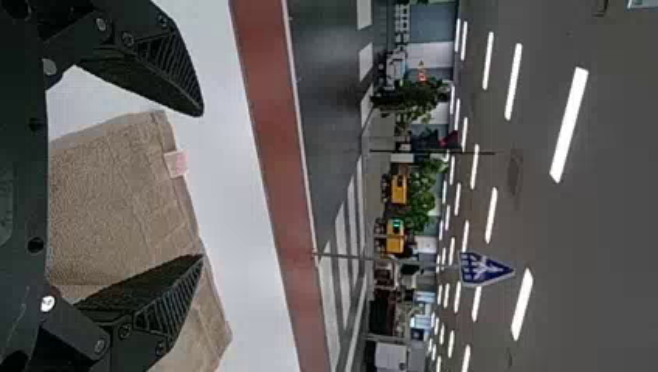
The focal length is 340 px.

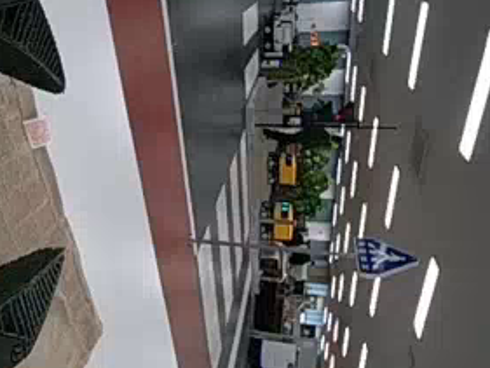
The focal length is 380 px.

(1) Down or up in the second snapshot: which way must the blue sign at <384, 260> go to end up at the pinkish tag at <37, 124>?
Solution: up
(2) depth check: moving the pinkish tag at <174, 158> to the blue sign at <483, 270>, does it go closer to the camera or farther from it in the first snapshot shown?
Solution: farther
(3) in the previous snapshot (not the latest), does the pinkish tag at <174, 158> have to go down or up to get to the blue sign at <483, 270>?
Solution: down
